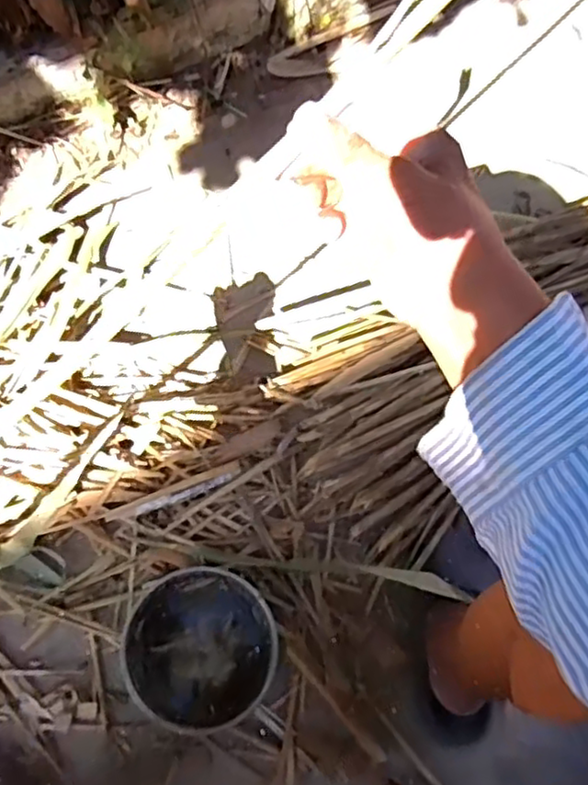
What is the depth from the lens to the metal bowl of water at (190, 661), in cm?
72.7
